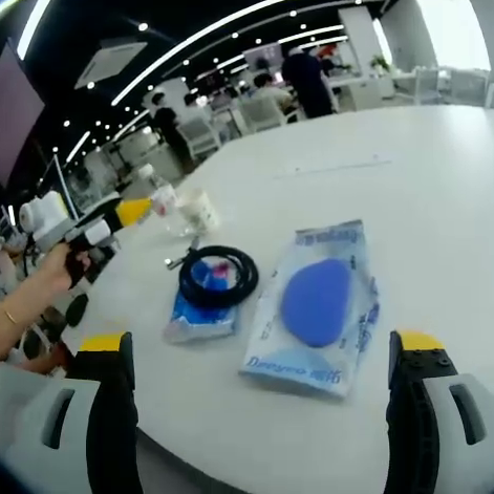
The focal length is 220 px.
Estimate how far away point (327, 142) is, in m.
0.623
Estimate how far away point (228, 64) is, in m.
4.182
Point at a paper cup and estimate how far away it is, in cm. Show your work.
Location: (194, 206)
Endpoints: (185, 219), (211, 205)
Size in pixels = sqrt((211 - 185)^2 + (219 - 205)^2) = 30 px
Real size: about 5.9 cm
Distance from the camera = focal length * real size / size in pixels = 220 * 5.9 / 30 = 43.3 cm
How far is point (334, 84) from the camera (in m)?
2.360
